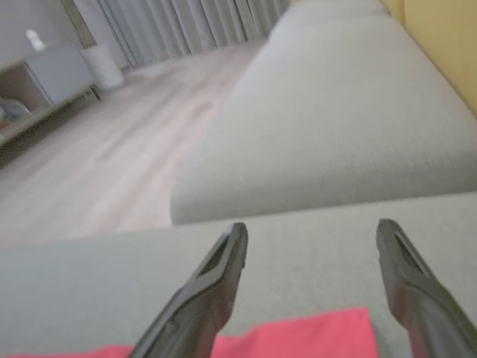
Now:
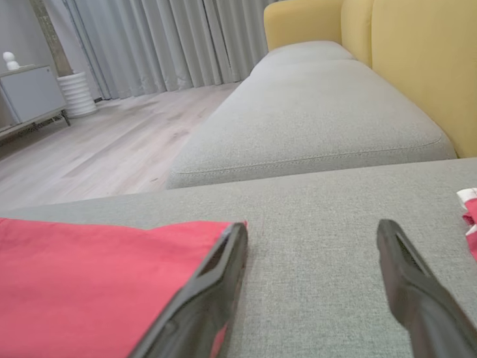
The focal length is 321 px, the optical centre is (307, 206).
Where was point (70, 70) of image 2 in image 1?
[93, 41]
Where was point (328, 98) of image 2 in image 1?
[346, 84]
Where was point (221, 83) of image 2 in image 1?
[244, 40]
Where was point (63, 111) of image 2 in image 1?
[92, 86]
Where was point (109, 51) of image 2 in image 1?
[129, 16]
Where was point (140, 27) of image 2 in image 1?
out of view
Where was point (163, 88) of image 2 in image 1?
[187, 50]
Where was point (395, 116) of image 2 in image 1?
[423, 114]
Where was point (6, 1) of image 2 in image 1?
out of view
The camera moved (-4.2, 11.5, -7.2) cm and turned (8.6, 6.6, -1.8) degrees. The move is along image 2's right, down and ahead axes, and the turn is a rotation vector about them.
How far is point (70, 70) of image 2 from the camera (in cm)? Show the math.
In image 1: (93, 41)
Lens distortion: too large to triangulate
Depth ≈ 280.1 cm
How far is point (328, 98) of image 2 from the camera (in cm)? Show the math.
In image 1: (346, 84)
Lens distortion: small
With the camera's turn undone = (346, 84) rotated by (-8.6, -6.6, 1.8) degrees = (311, 138)
Shift in y = 138 - 98 = 40 px
Pixels from centre = 138 - 206 = -68 px
Depth = (focal length * move down - pixels from centre * move ahead) / shift = (321 * 11.5 - (-68) * (-7.2)) / 40 = (3691.5 - 489.6) / 40 = 3201.9 / 40 = 80.0 cm
